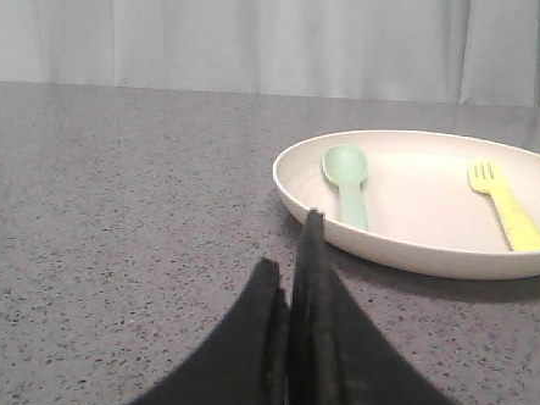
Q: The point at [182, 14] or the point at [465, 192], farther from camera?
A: the point at [182, 14]
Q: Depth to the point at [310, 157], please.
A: 18.1 inches
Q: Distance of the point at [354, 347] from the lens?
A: 3.4 inches
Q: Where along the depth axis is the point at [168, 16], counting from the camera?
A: 28.8 inches
